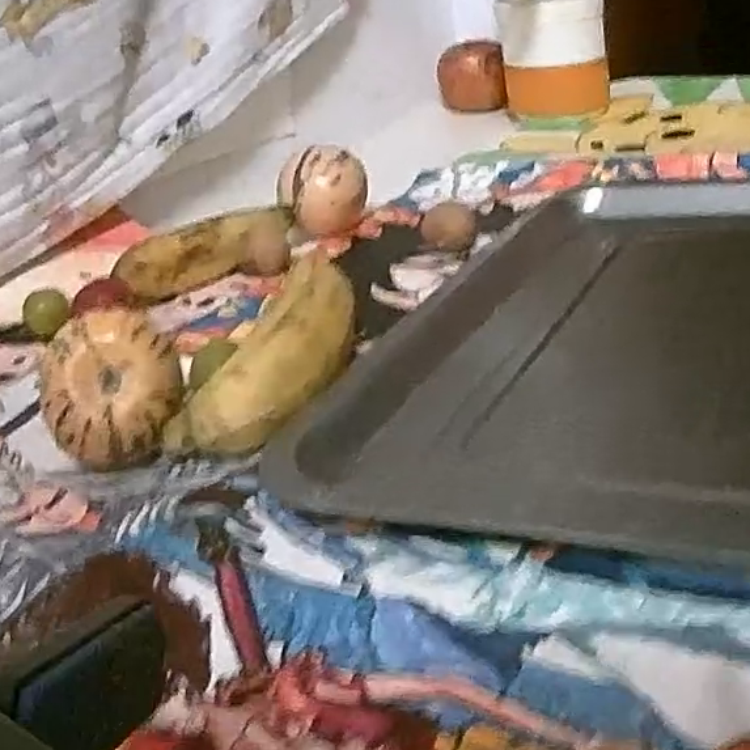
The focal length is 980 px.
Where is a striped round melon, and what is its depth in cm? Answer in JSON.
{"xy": [113, 388], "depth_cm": 30.9}
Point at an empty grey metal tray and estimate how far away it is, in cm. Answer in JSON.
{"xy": [643, 372], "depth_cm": 34.7}
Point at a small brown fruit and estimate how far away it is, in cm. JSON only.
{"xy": [449, 224], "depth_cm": 47.6}
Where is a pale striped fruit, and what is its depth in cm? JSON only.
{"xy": [322, 185], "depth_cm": 51.5}
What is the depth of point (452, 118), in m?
0.772
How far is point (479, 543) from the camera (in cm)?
26.9
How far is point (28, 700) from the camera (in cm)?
9.0
